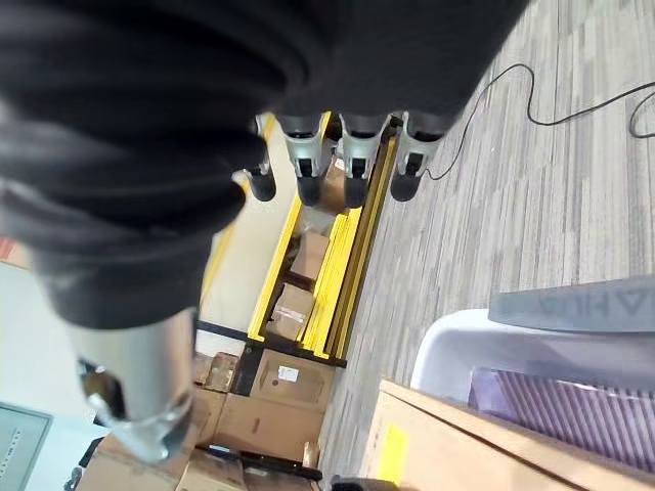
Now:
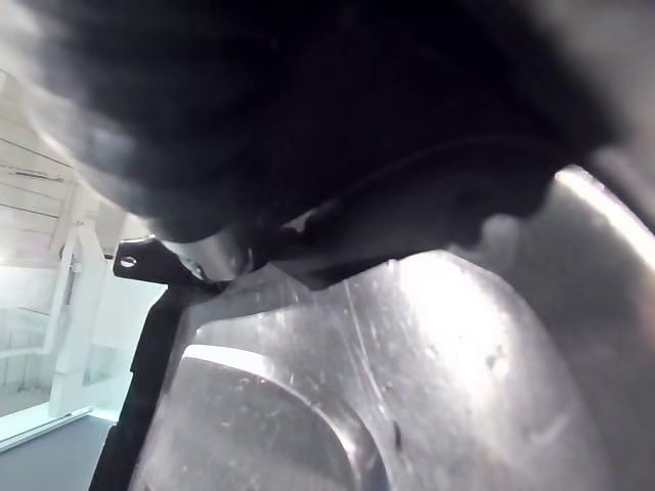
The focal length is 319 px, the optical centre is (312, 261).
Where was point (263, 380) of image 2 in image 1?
out of view
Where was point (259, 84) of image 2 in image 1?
on the gripper
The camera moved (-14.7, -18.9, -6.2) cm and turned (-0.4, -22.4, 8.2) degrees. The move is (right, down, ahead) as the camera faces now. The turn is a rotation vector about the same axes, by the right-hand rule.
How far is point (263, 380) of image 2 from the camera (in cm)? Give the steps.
In image 1: out of view, so can't triangulate
Estimated depth ~ 13.3 cm
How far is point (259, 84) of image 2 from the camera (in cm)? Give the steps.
In image 1: it moves with the camera, so can't triangulate
Estimated depth ~ 6.2 cm
